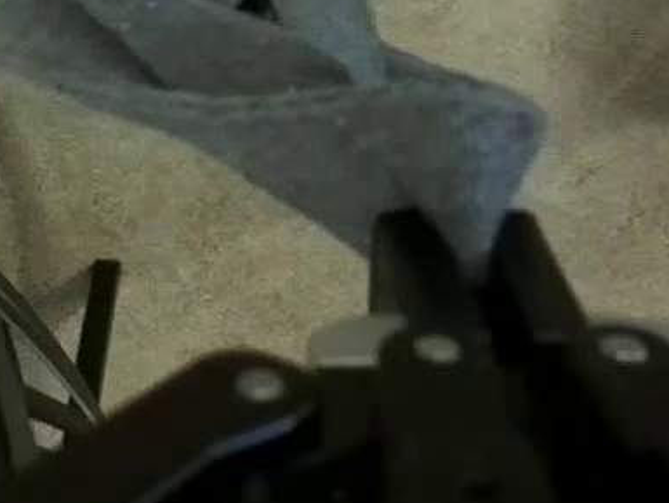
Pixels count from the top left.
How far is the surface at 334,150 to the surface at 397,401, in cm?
5.4 cm

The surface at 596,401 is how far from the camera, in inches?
4.8 in

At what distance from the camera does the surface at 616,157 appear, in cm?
136.4 cm

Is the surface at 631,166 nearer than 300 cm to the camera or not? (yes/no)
Yes

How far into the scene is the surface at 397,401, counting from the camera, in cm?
11.9 cm

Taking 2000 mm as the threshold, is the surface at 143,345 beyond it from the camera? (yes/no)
No

